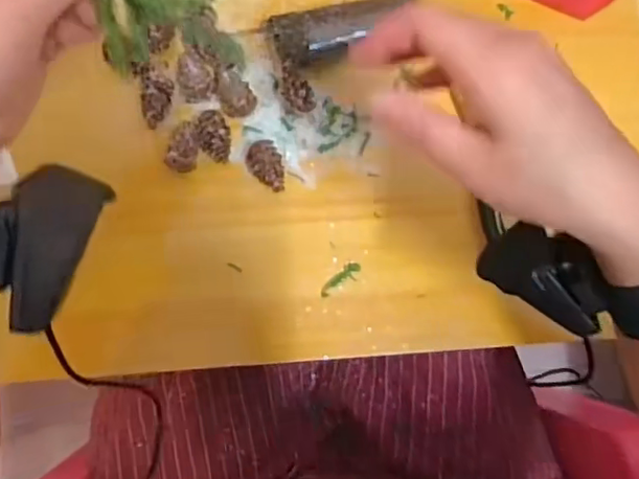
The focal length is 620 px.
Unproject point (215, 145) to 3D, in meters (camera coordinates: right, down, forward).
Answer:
(-0.069, -0.063, 0.418)

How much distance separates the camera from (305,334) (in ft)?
1.390

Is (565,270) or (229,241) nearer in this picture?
(565,270)

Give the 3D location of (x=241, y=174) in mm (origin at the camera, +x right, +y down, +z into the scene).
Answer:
(-54, -45, 432)

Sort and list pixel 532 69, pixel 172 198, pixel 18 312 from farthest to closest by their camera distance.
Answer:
pixel 172 198
pixel 18 312
pixel 532 69

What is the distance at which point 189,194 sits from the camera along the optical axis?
0.428 m

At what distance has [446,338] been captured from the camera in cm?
43.5

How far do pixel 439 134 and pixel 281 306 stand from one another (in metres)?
0.207

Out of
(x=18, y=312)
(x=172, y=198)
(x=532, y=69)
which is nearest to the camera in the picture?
(x=532, y=69)

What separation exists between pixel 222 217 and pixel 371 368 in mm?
165

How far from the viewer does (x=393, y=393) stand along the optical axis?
473 millimetres

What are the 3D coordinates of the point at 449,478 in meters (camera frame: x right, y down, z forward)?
(0.095, 0.175, 0.454)

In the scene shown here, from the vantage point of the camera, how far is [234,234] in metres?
0.430

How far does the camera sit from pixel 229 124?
1.427 feet

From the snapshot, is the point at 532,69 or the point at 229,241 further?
the point at 229,241

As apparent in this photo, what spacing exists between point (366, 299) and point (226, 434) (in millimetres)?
149

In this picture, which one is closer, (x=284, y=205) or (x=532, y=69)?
(x=532, y=69)

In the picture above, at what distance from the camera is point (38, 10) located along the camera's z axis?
23.2 cm

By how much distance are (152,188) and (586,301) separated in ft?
0.917

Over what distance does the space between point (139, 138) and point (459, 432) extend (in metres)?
0.311

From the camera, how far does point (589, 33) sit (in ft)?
1.574

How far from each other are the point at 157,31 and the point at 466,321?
0.959 feet

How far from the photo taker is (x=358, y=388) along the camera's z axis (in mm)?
480
